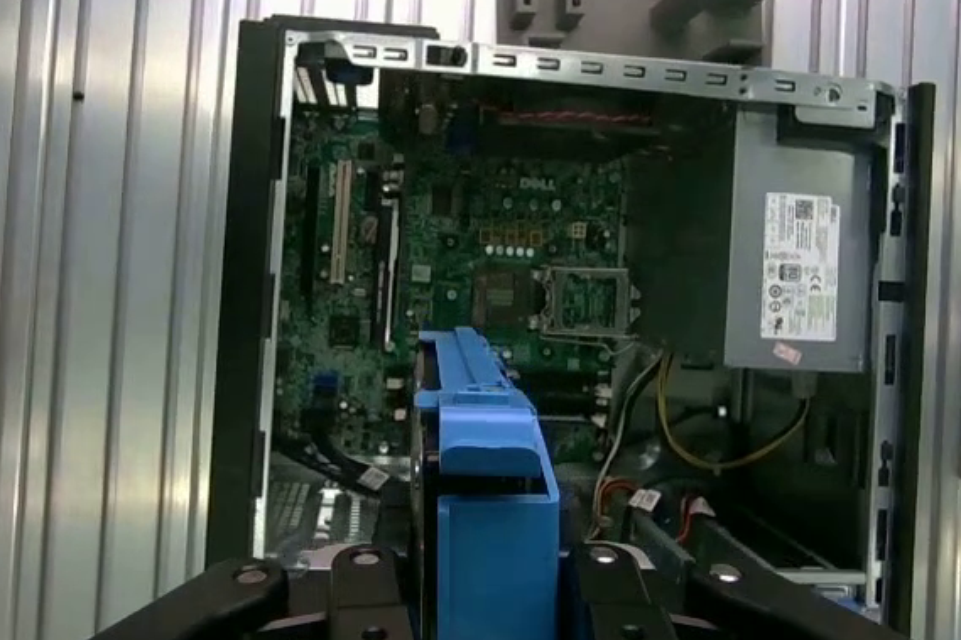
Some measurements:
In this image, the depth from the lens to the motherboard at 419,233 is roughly 18.9 in.
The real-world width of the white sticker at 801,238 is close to 1.6 in.
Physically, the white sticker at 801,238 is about 3.0 in in length.
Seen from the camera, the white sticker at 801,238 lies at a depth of 14.0 in.
